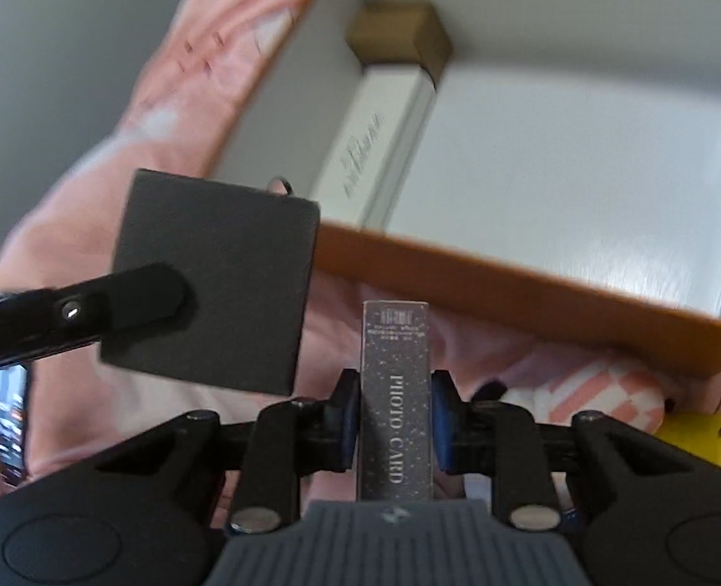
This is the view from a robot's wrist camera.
Q1. Which one's nearer, the small brown box at x=399, y=30 or the grey wall at x=56, y=1?
A. the grey wall B. the small brown box
A1. B. the small brown box

Q2. Which is the closer of the two, the point at x=394, y=484 or the long white box at x=374, y=147?
A. the point at x=394, y=484 B. the long white box at x=374, y=147
A2. A. the point at x=394, y=484

Q3. From where the camera stands, is the point at x=16, y=146 or the point at x=464, y=367 closer?
A. the point at x=464, y=367 B. the point at x=16, y=146
A3. A. the point at x=464, y=367

Q4. Which is the more faraway one, the point at x=255, y=152 or the point at x=96, y=6?
A. the point at x=255, y=152 B. the point at x=96, y=6
A4. B. the point at x=96, y=6

Q5. Find the depth of the point at x=245, y=144.
A. 0.037 m B. 0.146 m C. 0.290 m D. 0.073 m
A5. C. 0.290 m

Q6. From the small brown box at x=399, y=30, how far is the long white box at x=374, y=147?
A. 0.094 m B. 0.067 m
A6. A. 0.094 m

Q7. Depth of the point at x=107, y=19 from the viewer?
A. 1.090 m B. 1.912 m
A7. A. 1.090 m

Q8. What's the length of the vector from the point at x=107, y=19 to the grey wall at x=56, y=1?
A. 0.350 m B. 0.184 m
A8. B. 0.184 m

